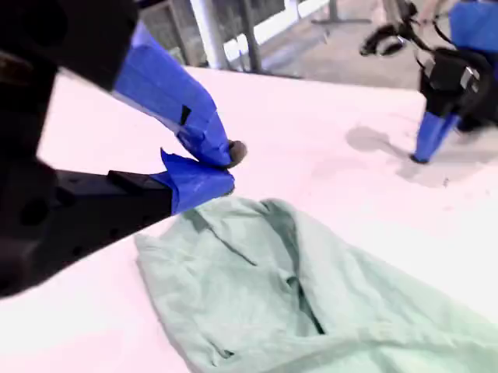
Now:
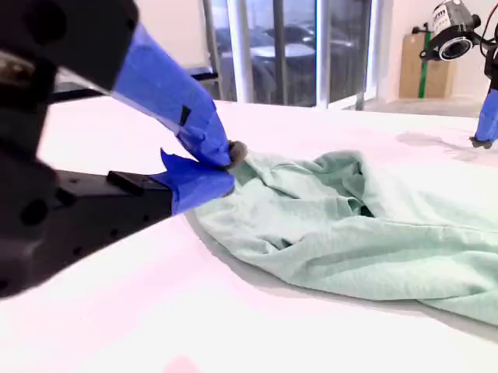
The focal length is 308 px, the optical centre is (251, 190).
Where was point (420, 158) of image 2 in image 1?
[362, 177]
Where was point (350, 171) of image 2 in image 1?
[291, 225]
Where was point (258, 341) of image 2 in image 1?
out of view
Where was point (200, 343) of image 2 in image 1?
out of view
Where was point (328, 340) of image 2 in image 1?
out of view
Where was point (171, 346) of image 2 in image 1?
out of view
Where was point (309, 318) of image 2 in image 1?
out of view
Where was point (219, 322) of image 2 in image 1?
out of view
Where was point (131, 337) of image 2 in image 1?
out of view
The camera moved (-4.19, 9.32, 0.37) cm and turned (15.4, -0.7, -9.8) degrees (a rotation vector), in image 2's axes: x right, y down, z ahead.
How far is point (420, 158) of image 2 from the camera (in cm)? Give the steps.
Same point in image 1: (362, 177)
Lens distortion: small
Corrected for the turn = (362, 177) rotated by (-15.4, 0.7, 9.8) degrees = (363, 281)
Shift in y = 281 - 158 = 123 px
Pixels from centre = 281 - 190 = 91 px
Depth = (focal length * move down - pixels from centre * move ahead) / shift = (308 * 9.32 - 91 * 0.37) / 123 = (2870.56 - 33.67) / 123 = 2836.89 / 123 = 23.1 cm
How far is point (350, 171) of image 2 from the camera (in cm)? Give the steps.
Same point in image 1: (291, 225)
Lens distortion: small
Corrected for the turn = (291, 225) rotated by (-15.4, 0.7, 9.8) degrees = (283, 321)
Shift in y = 321 - 171 = 150 px
Pixels from centre = 321 - 190 = 131 px
Depth = (focal length * move down - pixels from centre * move ahead) / shift = (308 * 9.32 - 131 * 0.37) / 150 = (2870.56 - 48.47) / 150 = 2822.09 / 150 = 18.8 cm
